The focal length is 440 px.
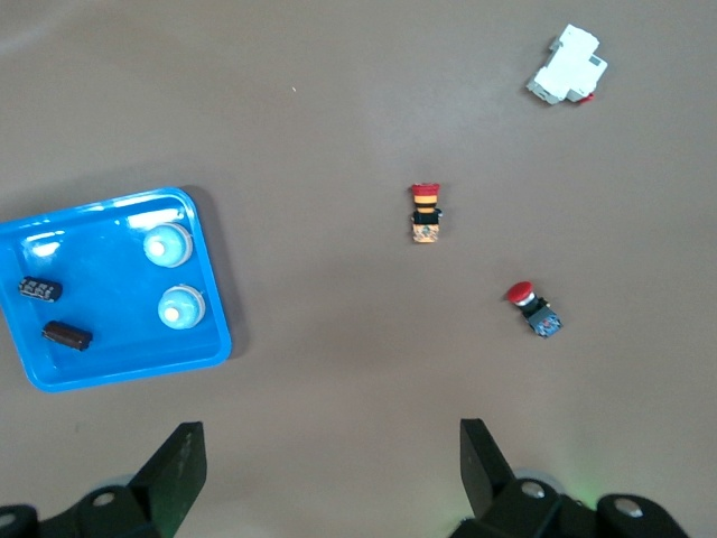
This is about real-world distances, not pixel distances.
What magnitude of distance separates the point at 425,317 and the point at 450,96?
0.30m

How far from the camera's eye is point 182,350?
659 mm

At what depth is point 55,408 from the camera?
0.70 metres

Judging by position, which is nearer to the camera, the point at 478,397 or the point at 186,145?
the point at 186,145

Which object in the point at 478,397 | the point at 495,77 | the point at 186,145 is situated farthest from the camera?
the point at 478,397

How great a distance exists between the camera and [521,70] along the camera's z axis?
1.817 feet

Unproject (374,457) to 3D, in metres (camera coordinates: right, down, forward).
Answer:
(0.021, 0.294, 0.678)

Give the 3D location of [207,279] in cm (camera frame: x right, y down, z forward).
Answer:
(-21.5, 1.2, 60.7)

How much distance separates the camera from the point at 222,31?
570 millimetres

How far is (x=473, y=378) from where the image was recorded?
641 mm

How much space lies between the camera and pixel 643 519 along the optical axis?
0.09 m

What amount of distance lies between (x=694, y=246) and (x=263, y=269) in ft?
1.96

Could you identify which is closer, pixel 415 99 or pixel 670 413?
pixel 415 99

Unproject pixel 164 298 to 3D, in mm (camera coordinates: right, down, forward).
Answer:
(-282, 40, 617)

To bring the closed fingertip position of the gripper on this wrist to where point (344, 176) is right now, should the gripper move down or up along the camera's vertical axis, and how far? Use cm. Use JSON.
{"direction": "up", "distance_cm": 18.9}

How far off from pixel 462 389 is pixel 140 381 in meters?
0.50

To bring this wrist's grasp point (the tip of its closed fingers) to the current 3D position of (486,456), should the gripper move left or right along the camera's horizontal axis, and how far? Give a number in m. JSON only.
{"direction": "right", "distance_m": 0.046}

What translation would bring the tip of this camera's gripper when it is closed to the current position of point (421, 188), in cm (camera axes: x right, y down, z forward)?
(8.9, -16.6, 40.0)

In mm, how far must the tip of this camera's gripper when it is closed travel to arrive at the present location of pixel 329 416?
534

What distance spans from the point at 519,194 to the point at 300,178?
299mm

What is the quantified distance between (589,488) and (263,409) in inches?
20.42

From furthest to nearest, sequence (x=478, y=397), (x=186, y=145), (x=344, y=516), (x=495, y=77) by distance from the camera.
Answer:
(x=344, y=516) → (x=478, y=397) → (x=186, y=145) → (x=495, y=77)

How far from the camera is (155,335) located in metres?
0.66

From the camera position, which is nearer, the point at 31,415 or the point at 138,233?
the point at 138,233

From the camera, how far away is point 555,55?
1.700 feet

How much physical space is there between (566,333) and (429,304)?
20.0 centimetres

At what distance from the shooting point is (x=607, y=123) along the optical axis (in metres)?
0.56
